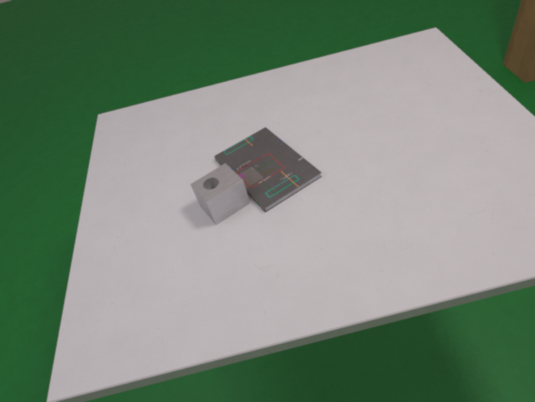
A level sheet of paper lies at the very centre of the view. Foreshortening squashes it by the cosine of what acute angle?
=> 43°
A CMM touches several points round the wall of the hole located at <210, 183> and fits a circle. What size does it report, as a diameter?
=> 3.0 cm
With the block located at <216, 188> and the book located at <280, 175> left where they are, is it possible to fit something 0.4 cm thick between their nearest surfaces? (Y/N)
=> Y
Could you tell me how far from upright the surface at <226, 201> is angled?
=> 0°
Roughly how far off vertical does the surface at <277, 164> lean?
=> 90°
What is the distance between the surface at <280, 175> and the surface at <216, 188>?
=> 14.0 cm
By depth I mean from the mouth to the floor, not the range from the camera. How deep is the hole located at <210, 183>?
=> 2.6 cm
